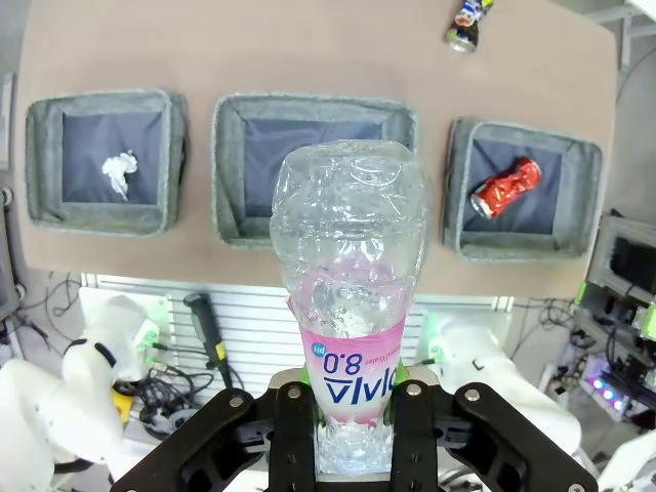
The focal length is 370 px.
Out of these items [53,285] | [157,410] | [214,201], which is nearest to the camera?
[214,201]

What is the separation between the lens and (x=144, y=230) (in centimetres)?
54.0

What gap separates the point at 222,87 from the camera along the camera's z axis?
0.53 meters

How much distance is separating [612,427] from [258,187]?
11.067 ft

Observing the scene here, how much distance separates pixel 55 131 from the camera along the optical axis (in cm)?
50.9

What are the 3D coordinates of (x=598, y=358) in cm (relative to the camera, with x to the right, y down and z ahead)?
(167.8, 66.2, 184.3)

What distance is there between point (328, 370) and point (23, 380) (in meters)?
0.61

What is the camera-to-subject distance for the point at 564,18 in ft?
1.68

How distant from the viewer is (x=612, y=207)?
1591mm

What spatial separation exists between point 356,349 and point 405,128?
19.74 inches

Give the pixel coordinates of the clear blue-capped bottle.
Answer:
(349, 257)

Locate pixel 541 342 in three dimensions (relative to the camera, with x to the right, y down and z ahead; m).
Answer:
(1.198, 0.512, 1.841)

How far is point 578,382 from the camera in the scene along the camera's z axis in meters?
1.91

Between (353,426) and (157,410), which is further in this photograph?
(157,410)

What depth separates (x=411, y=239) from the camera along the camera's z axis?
92 mm

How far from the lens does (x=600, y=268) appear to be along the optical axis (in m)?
1.55

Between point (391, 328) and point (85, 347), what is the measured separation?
0.70 metres

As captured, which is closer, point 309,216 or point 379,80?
point 309,216
